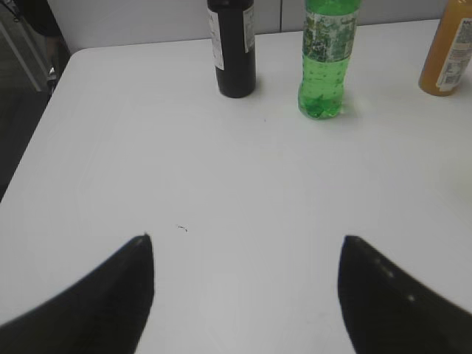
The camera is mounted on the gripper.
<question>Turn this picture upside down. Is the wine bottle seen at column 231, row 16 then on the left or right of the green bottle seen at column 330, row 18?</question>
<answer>right</answer>
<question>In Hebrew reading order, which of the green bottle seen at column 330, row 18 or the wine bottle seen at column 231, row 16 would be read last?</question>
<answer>the wine bottle</answer>
